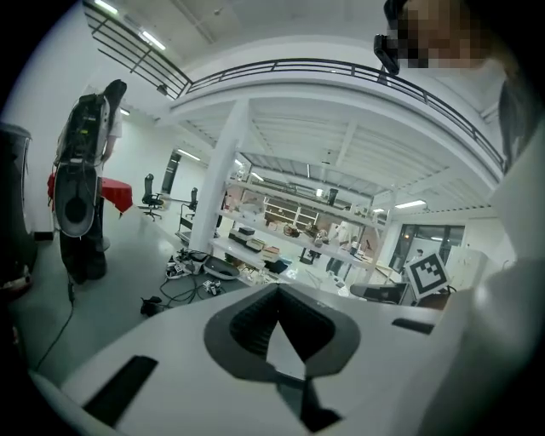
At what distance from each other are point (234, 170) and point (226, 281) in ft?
4.714

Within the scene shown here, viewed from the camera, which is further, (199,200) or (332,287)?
(199,200)

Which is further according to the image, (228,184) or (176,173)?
(176,173)

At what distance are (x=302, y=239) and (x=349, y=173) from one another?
2.784 ft

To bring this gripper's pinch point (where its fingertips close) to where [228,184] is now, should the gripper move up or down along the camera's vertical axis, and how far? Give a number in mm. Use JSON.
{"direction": "up", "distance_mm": 537}

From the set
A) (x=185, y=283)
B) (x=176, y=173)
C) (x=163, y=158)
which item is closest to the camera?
(x=185, y=283)

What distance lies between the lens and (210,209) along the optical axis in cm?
155.2

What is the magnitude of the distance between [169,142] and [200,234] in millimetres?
4436

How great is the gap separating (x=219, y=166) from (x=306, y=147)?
7.154 ft

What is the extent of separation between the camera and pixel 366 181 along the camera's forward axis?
3.756ft

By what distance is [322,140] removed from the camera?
225.6cm

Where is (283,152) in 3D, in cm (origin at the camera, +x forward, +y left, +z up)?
(339.6, -21.9, 189.8)

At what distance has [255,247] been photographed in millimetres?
1768

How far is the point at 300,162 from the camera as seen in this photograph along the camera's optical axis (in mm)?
1316

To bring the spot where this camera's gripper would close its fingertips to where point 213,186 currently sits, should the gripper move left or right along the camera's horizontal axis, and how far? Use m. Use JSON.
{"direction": "left", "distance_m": 0.786}

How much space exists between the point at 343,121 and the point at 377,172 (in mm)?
1665

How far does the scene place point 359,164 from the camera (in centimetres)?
251.1

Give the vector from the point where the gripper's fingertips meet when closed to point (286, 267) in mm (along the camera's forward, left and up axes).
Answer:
(1416, -129, -543)

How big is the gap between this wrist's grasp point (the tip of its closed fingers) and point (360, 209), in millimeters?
1361

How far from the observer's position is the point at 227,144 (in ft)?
4.759

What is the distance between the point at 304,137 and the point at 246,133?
53.16 inches

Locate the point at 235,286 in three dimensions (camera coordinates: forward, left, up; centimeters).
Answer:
(132.6, 45.3, -76.0)

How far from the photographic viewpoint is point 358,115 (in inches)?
43.80

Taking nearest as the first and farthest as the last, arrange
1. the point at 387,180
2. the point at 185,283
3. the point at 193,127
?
the point at 185,283 → the point at 387,180 → the point at 193,127

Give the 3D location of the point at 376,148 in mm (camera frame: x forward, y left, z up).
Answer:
(1783, -1824, 1282)

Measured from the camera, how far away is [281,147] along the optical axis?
124.35 inches
